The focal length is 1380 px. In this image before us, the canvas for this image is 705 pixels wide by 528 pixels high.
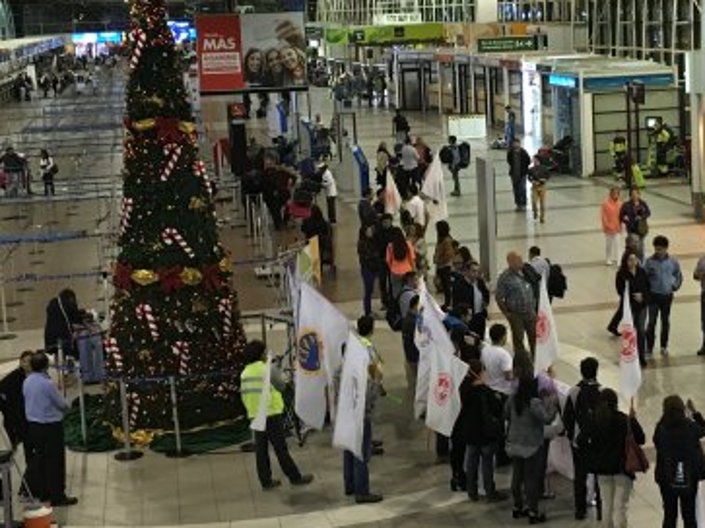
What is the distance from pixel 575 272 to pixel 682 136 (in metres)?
13.9

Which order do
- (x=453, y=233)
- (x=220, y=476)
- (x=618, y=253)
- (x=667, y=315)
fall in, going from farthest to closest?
1. (x=453, y=233)
2. (x=618, y=253)
3. (x=667, y=315)
4. (x=220, y=476)

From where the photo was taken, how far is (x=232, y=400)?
13.5m

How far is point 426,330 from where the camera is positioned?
11.4 m

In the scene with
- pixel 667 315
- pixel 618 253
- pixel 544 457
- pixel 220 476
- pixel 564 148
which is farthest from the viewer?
pixel 564 148

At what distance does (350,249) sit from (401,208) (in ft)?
9.52

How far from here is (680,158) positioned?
31051 mm

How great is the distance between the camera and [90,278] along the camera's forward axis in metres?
22.3

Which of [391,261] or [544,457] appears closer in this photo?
[544,457]

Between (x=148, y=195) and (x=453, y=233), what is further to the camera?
(x=453, y=233)

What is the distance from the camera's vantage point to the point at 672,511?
9.06 m

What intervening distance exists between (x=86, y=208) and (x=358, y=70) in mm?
34885

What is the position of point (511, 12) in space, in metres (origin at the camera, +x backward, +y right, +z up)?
(-53.90, 6.27, 9.91)

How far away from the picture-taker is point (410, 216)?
19693mm

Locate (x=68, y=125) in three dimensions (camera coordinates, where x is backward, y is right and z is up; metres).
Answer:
(-39.14, -7.85, 3.87)

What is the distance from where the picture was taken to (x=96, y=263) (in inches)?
946

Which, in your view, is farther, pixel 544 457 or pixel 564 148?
pixel 564 148

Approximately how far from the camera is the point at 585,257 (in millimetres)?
21489

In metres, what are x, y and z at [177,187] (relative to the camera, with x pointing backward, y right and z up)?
(-13.26, -1.65, 0.73)

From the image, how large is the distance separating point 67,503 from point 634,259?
631 centimetres

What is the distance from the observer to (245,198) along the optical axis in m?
26.9

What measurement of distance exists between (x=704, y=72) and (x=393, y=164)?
19.0 feet

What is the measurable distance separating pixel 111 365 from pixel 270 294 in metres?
6.91
